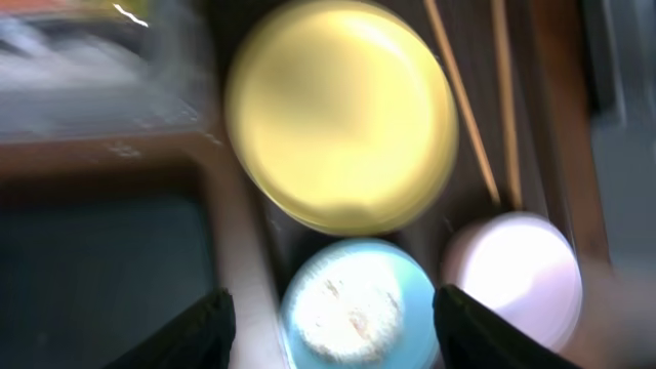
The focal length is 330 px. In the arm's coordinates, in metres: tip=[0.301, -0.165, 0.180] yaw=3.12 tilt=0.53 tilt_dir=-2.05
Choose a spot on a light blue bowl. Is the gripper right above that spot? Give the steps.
Light blue bowl: pixel (413, 353)
Spot straight below the gripper: (272, 228)
Error right in the picture ≈ 0.118 m
Error up in the picture ≈ -0.106 m
Picture right, in the arm's axes = (cos(yaw), sin(yaw)) = (cos(3.12), sin(3.12)) = (-1.000, 0.022)
Picture up, in the arm's axes = (-sin(yaw), cos(yaw)) = (-0.022, -1.000)
Move = error right * picture right + error up * picture up = 0.118 * (-1.000, 0.022) + (-0.106) * (-0.022, -1.000) = (-0.116, 0.109) m
New position = tip + move = (0.301, -0.165) + (-0.116, 0.109) = (0.185, -0.056) m
Length of the move = sqrt((-0.116)^2 + 0.109^2) = 0.159 m
Lined up (within 0.02 m)? 0.159 >= 0.02, so no
